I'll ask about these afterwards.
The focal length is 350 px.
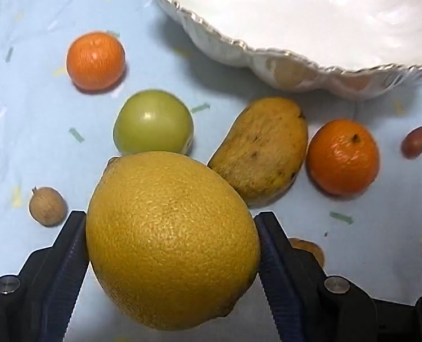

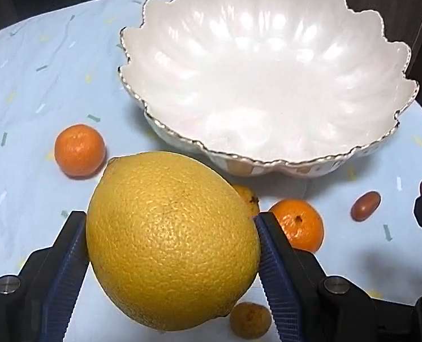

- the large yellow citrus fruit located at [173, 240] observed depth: 93 mm
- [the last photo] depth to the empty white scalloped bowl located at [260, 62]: 373 mm
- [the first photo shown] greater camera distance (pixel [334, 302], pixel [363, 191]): pixel [363, 191]
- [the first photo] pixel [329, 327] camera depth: 74 mm
